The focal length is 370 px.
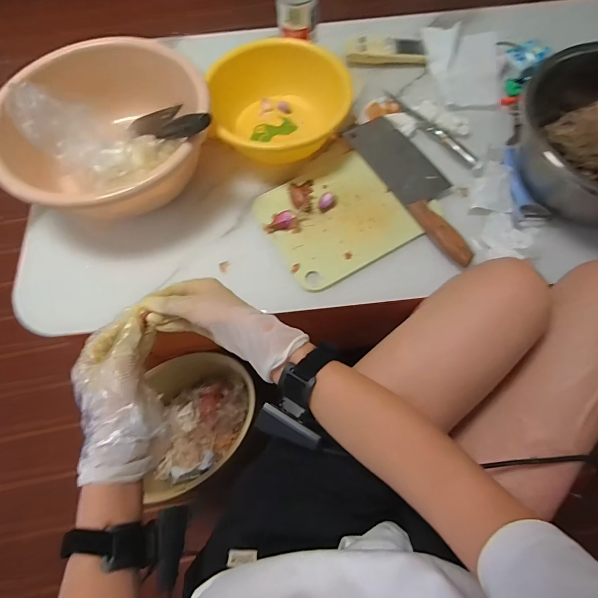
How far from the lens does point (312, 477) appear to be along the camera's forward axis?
15.22 inches

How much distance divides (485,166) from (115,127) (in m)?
0.531

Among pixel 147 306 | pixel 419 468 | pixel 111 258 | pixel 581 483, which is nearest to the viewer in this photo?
pixel 419 468

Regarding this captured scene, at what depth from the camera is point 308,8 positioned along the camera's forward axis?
1.777 ft

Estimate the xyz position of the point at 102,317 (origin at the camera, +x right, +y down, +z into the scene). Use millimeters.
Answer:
(-260, 24, 486)

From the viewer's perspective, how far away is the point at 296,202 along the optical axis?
0.528m

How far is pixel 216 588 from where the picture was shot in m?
0.307

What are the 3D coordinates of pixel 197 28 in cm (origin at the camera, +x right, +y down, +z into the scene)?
(-50.2, -133.6, 180.9)

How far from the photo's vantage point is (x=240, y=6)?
1712 millimetres

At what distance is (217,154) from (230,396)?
0.439 meters

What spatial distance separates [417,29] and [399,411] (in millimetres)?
669

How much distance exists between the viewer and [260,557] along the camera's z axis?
0.338m

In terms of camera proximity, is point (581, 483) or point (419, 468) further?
point (581, 483)

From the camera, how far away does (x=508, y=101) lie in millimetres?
578

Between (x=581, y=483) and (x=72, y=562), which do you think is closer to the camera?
(x=72, y=562)

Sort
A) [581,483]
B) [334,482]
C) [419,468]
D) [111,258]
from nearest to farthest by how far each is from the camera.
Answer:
[419,468] < [334,482] < [111,258] < [581,483]

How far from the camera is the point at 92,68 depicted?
48.0cm

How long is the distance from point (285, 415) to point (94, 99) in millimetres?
488

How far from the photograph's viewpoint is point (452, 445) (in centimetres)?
31.5

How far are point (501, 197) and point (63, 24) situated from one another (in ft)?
6.932

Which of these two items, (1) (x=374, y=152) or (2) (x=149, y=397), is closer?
(2) (x=149, y=397)

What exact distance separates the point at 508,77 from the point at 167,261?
620mm

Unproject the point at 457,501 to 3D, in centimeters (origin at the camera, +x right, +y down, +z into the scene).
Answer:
(12.7, 16.2, 29.3)
